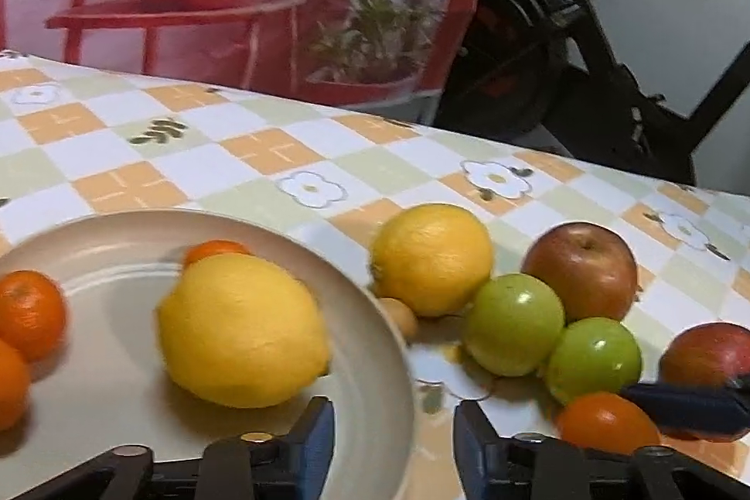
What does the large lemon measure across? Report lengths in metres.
0.060
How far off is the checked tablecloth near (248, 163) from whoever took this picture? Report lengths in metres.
0.363
